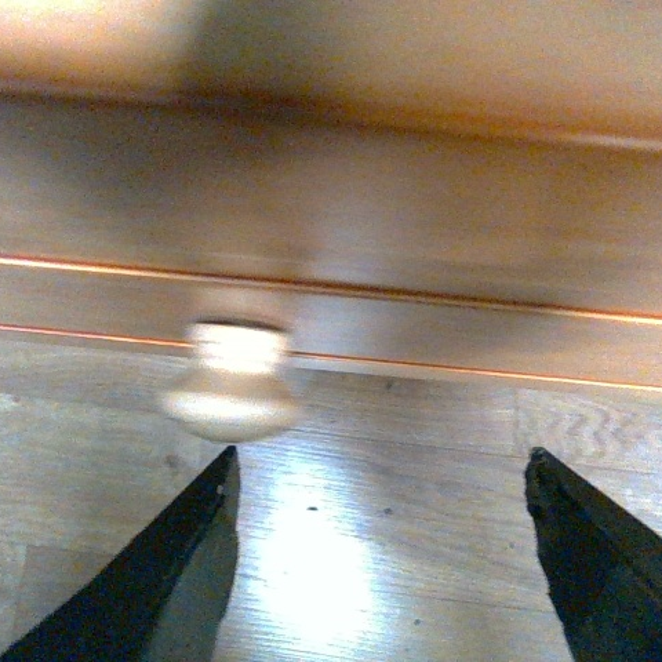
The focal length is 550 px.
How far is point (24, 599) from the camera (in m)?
0.406
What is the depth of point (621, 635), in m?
0.072
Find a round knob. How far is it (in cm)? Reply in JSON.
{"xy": [233, 382], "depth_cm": 9.3}
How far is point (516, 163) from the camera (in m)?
0.053
